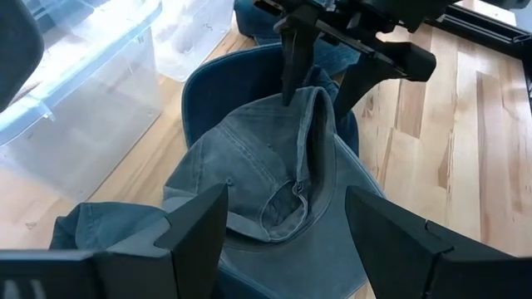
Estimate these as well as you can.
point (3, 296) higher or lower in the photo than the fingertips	lower
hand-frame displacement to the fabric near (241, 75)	left: 41 millimetres; up: 32 millimetres; forward: 227 millimetres
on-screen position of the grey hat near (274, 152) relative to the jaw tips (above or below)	above
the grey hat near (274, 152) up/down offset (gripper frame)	down: 48 millimetres
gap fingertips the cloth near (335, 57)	327 millimetres
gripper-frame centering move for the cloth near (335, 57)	right: 86 millimetres; up: 51 millimetres
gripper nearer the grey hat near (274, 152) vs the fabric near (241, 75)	the grey hat
